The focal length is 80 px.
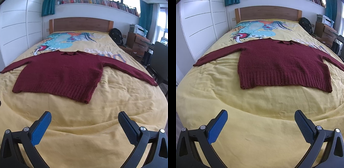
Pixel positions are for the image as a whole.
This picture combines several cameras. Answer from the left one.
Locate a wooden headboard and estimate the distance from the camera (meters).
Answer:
(79, 24), 1.507 meters

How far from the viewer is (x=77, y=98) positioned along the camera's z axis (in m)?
0.28

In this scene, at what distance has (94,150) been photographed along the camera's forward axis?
0.14 m

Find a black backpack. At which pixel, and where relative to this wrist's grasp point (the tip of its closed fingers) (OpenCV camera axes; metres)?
[116, 36], offset (0.733, -1.140, 1.349)

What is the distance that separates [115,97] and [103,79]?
0.11 meters

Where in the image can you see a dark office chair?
(162, 62)

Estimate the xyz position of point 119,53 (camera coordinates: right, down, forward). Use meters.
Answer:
(0.377, -0.328, 0.752)

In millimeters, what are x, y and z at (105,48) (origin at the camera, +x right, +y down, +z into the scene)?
(246, -419, 844)

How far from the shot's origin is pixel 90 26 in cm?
152.5

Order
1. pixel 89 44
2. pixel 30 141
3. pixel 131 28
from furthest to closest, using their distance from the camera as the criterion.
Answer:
1. pixel 131 28
2. pixel 89 44
3. pixel 30 141

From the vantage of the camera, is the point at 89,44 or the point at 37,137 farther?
the point at 89,44

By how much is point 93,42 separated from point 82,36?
42.5 cm

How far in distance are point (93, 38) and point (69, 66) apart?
1.13 meters

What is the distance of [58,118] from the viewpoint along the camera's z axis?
0.762 ft

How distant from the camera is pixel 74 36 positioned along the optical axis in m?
1.32

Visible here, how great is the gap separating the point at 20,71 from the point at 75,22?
1.74 metres

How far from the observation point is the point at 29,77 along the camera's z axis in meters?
0.36

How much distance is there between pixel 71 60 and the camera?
483mm

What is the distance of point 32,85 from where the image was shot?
31.9cm

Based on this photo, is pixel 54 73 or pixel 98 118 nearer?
pixel 98 118
